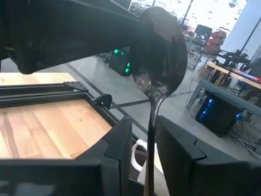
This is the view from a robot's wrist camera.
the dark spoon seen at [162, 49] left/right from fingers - 12 millimeters right
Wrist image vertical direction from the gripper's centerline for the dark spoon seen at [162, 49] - up
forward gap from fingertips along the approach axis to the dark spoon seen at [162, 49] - 20 millimeters
